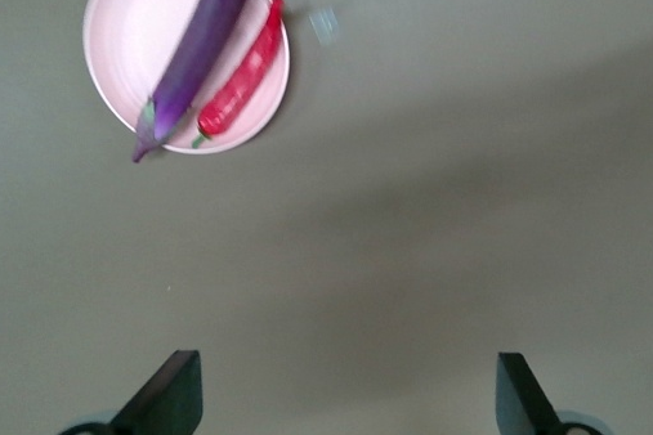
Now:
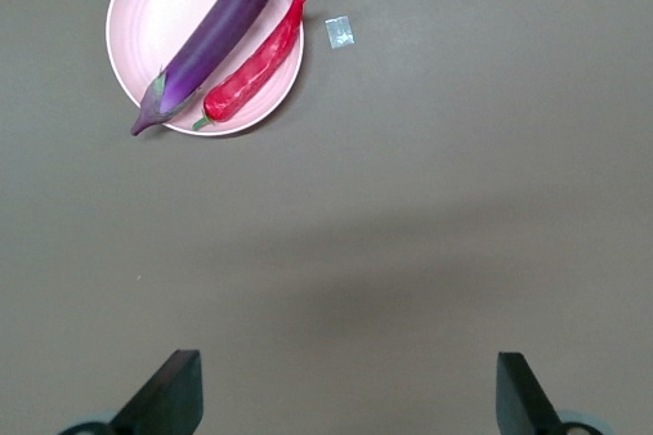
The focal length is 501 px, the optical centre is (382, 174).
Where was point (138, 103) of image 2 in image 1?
[133, 129]
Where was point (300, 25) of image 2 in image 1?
[282, 28]
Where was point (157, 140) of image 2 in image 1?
[159, 159]
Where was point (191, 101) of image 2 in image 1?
[184, 120]
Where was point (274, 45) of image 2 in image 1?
[258, 54]
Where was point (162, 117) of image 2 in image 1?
[159, 142]
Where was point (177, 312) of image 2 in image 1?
[209, 316]
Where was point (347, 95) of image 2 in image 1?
[342, 91]
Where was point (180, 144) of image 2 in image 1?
[182, 161]
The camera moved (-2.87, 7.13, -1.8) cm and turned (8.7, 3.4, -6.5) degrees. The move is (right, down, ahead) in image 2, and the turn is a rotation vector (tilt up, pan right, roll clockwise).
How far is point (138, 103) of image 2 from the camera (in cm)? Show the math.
Match in image 1: (133, 129)
Lens distortion: small
With the camera's turn undone = (133, 129) rotated by (-8.7, -3.4, 6.5) degrees = (99, 175)
Shift in y = 175 − 103 = 72 px
Pixels from centre = 175 − 174 = 1 px
Depth = (focal length × move down − pixels from centre × move ahead) ÷ shift = (501 × 7.13 − 1 × (-1.8)) ÷ 72 = (3572.13 − (-1.8)) ÷ 72 = 3573.93 ÷ 72 = 49.6 cm
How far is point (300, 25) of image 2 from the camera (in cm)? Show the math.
Match in image 1: (282, 28)
Lens distortion: small
With the camera's turn undone = (282, 28) rotated by (-8.7, -3.4, 6.5) degrees = (267, 95)
Shift in y = 95 − 25 = 70 px
Pixels from centre = 95 − 174 = -79 px
Depth = (focal length × move down − pixels from centre × move ahead) ÷ shift = (501 × 7.13 − (-79) × (-1.8)) ÷ 70 = (3572.13 − 142.2) ÷ 70 = 3429.93 ÷ 70 = 49.0 cm
